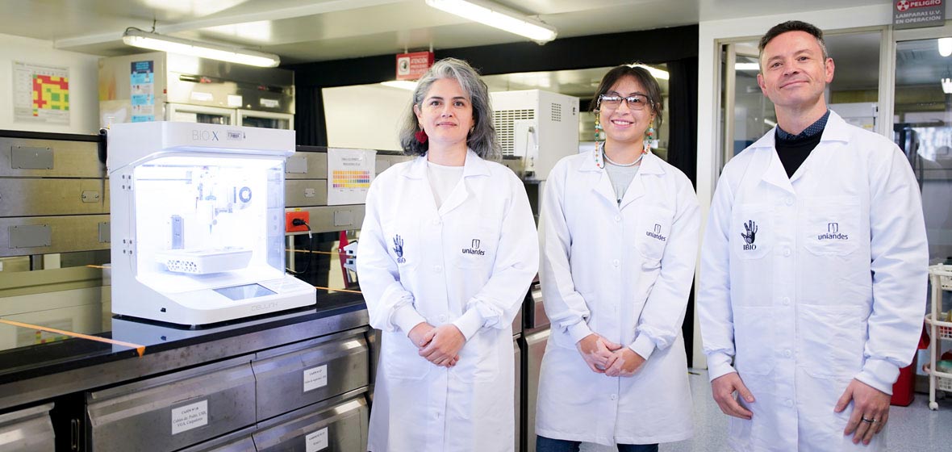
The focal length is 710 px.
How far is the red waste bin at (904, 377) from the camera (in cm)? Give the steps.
Endpoints: (916, 353), (912, 403)
Actual span ≈ 29.2 cm
Apparent span = sqrt((916 - 912)^2 + (403 - 353)^2) = 50 px
Depth = focal length * actual span / apparent span = 710 * 29.2 / 50 = 414.6 cm
